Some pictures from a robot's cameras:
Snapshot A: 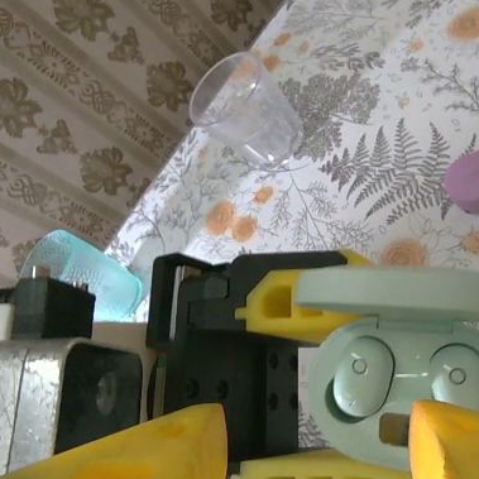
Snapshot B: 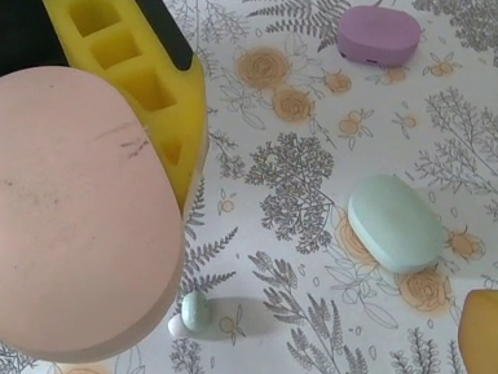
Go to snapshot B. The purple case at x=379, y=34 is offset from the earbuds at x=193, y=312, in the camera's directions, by 5.2 inches right, 6.7 inches up and 3.4 inches forward.
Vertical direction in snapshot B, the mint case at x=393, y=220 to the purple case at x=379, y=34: up.
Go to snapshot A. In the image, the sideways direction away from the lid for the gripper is left.
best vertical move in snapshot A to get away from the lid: down
